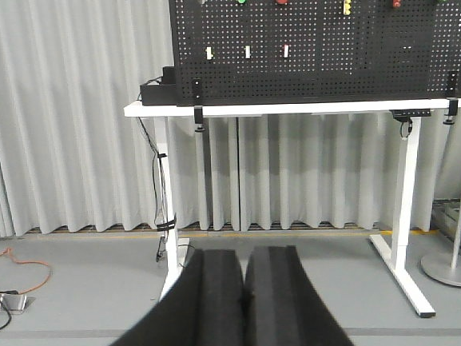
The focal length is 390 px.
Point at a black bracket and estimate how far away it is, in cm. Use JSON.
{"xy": [196, 83], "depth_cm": 133.4}
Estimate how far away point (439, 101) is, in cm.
134.8
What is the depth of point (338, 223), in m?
2.263
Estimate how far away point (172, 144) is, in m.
2.133
